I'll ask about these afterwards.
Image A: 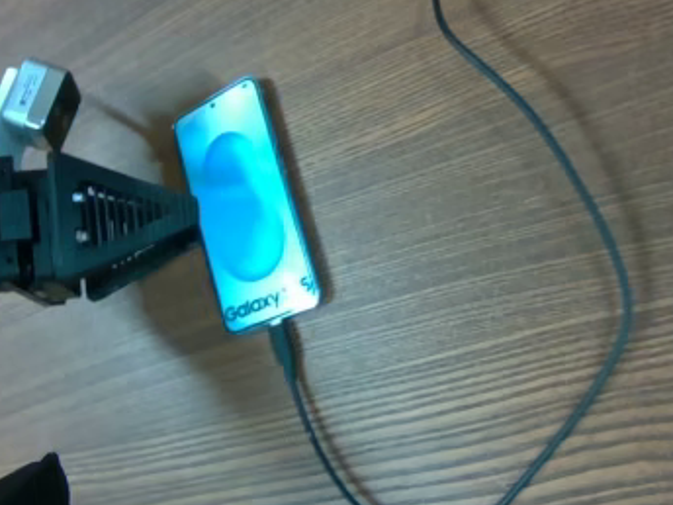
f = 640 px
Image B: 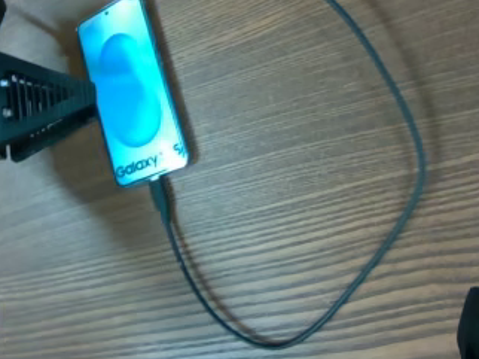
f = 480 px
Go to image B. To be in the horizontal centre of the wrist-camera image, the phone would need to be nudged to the right.
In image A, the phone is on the left.
